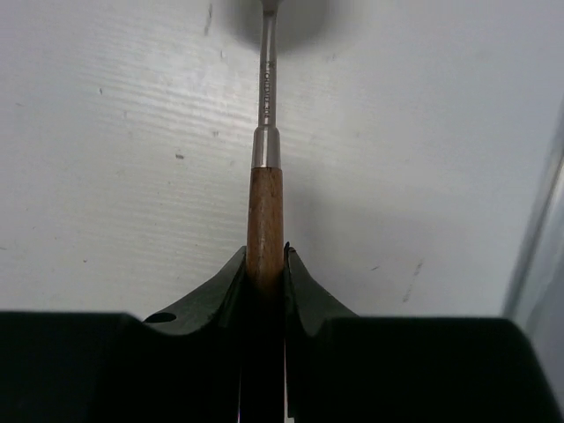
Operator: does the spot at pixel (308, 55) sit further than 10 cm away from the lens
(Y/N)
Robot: Y
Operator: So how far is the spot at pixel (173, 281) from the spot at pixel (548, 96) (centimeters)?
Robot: Roughly 22.8 cm.
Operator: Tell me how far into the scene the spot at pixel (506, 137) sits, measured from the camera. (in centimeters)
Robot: 18.6 cm.
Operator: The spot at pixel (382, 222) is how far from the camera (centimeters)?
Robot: 19.0 cm, roughly.
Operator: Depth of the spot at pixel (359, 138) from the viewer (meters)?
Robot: Estimated at 0.183 m.
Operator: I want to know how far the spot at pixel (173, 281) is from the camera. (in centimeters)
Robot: Roughly 19.2 cm.
